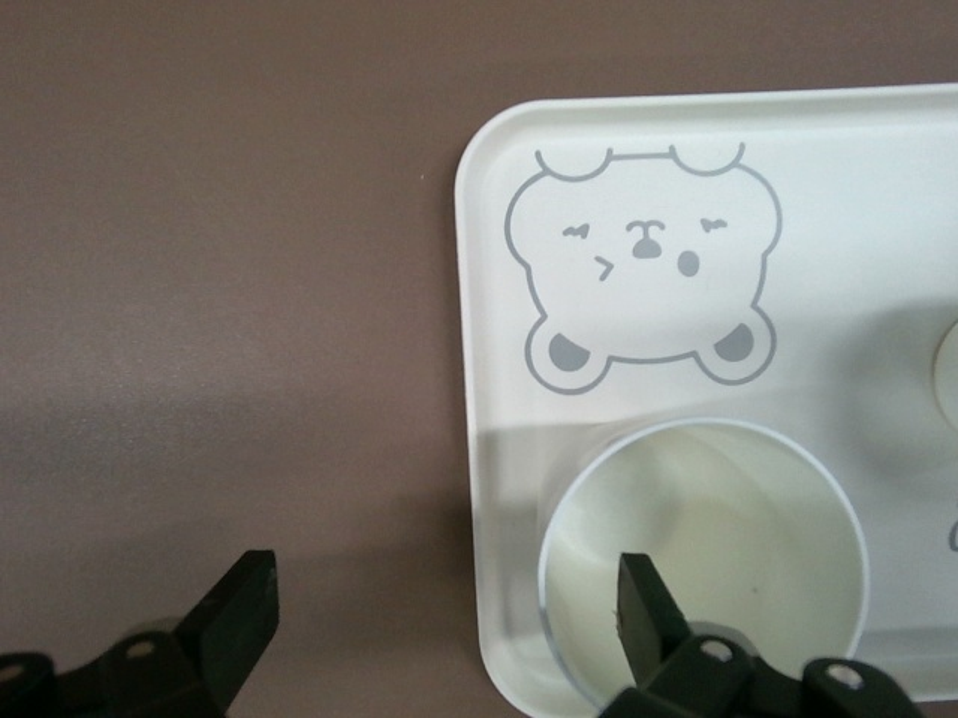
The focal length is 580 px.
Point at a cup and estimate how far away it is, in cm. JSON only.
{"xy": [746, 527], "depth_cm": 20.0}
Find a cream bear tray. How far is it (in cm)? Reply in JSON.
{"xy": [716, 255], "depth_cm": 21.7}
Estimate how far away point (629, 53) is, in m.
0.22
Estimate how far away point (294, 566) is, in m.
0.22
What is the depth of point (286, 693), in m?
0.22
